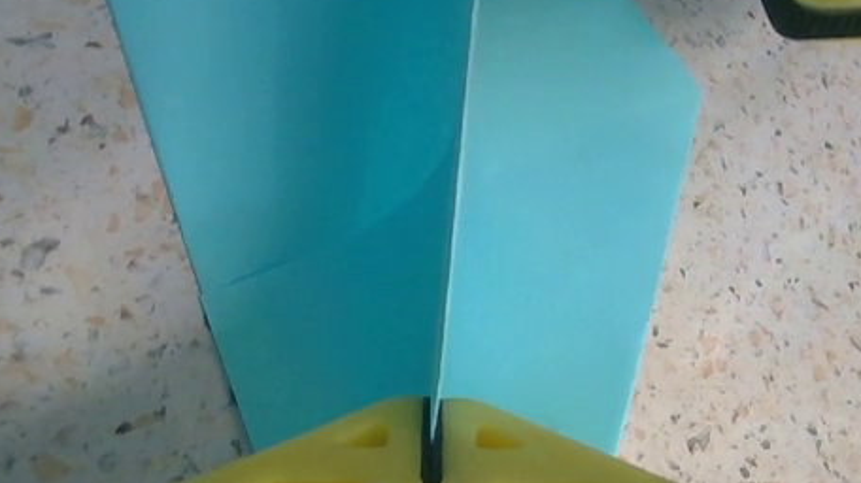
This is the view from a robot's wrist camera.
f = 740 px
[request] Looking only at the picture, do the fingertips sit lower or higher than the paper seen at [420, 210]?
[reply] lower
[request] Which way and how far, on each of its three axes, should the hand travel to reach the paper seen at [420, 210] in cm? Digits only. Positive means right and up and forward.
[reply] [-0.3, 0.4, 5.0]
